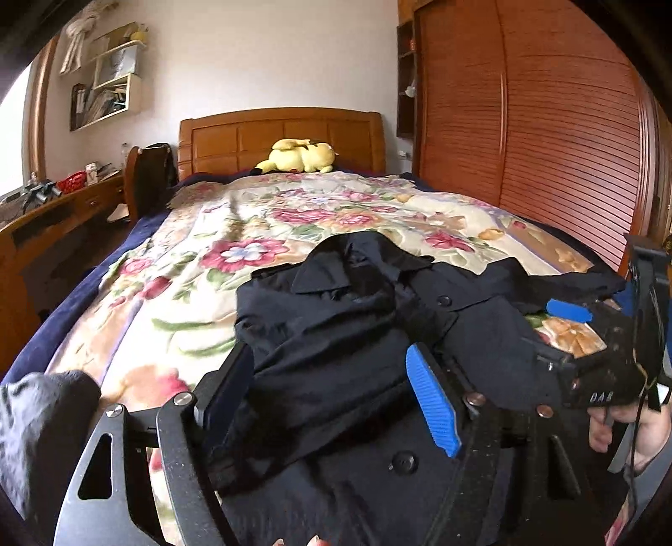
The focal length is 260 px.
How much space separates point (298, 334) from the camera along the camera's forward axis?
0.866ft

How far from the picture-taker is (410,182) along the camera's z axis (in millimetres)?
1350

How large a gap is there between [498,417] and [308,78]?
191.5cm

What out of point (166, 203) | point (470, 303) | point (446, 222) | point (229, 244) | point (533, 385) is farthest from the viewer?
point (166, 203)

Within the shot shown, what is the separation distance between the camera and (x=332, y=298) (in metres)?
0.38

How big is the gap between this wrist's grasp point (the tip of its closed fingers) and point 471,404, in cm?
7.8

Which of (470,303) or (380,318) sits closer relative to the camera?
(380,318)

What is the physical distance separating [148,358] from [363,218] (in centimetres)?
68.4

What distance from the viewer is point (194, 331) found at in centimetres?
32.9

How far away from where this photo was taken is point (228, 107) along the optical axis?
1319mm

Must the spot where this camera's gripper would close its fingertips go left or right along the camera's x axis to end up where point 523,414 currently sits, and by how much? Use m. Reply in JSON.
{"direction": "right", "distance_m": 0.066}

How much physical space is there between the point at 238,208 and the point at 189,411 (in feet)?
3.04

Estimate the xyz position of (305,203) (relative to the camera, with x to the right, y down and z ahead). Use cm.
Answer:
(-8.8, -29.7, 94.4)

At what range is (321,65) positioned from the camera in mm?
1304

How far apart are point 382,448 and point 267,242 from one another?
20.88 inches

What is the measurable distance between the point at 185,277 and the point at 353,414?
418 millimetres

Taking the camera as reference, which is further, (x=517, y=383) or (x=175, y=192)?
(x=175, y=192)

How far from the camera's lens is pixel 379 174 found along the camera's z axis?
59.25 inches

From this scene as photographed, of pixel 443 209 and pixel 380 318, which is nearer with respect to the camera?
pixel 380 318

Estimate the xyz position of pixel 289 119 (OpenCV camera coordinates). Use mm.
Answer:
(-253, -1049, 1418)

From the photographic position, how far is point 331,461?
0.583 feet

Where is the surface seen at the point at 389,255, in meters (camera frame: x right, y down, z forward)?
(0.106, -0.048, 0.450)

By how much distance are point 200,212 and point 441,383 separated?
3.335ft

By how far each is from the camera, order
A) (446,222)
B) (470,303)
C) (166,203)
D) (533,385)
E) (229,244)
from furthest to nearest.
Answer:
(166,203), (446,222), (229,244), (470,303), (533,385)

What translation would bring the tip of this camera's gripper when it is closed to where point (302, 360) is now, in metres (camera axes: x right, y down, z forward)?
(-0.025, 0.039, 0.107)

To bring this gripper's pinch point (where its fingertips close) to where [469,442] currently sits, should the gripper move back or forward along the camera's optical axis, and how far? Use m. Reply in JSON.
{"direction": "back", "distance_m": 0.078}

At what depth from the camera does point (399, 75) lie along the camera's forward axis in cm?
139.6
